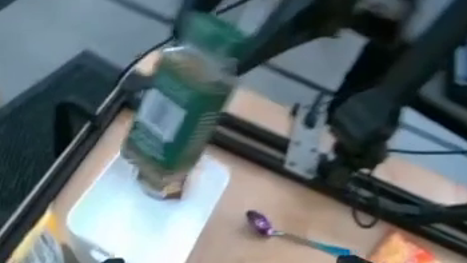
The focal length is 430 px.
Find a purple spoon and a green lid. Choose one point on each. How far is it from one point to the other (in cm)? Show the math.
Purple spoon: pixel (259, 223), depth ≈ 61.1 cm
Green lid: pixel (212, 35), depth ≈ 25.1 cm
Difference in the image plane ≈ 15.9 cm
Depth difference = 61.1 - 25.1 = 36.0 cm
Distance = √(difference in the image plane² + depth difference²) = √(15.9² + 36.0²) = 39.4 cm
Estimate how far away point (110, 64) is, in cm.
120.4
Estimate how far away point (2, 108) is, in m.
1.007
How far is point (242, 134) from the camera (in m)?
0.732
